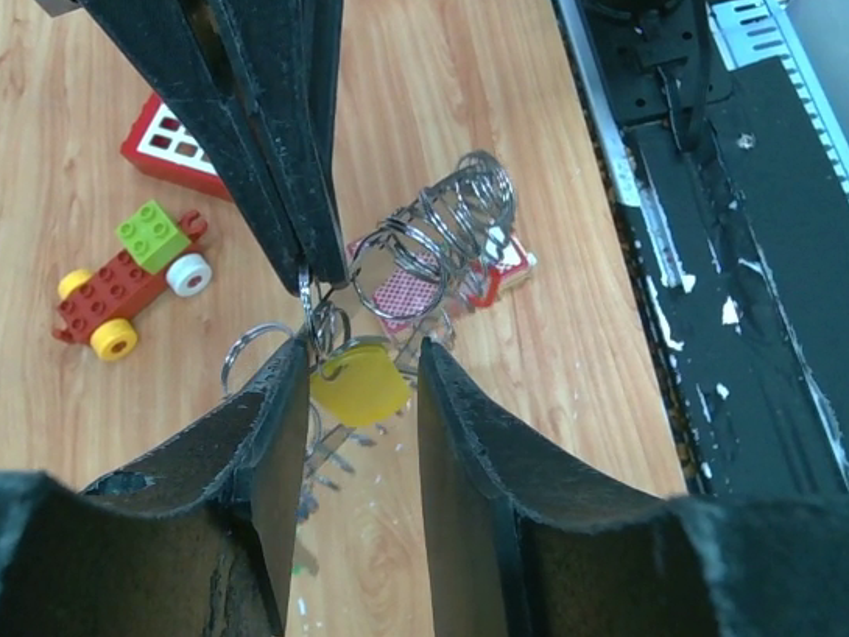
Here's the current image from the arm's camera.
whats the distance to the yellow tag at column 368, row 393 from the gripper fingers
1.2 cm

